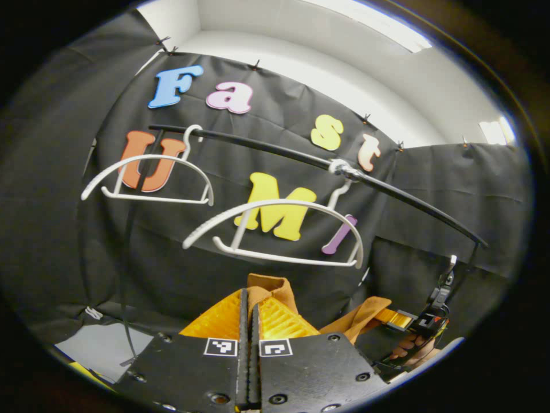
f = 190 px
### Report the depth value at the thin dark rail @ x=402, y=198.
25.9 cm

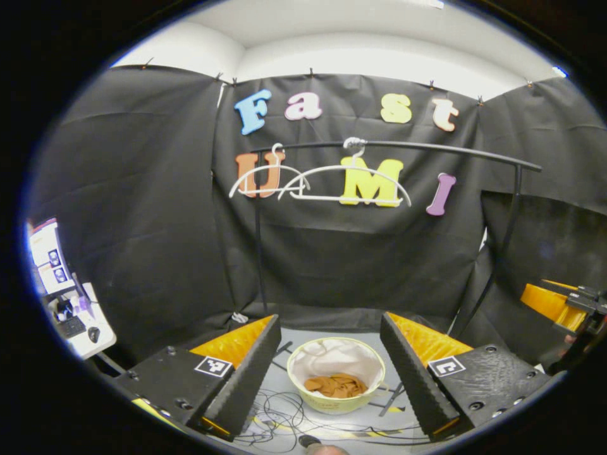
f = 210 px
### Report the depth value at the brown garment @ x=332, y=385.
65.2 cm

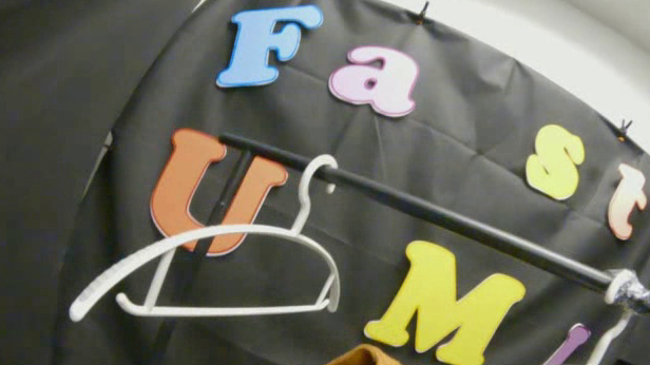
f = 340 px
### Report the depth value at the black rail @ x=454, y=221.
25.2 cm

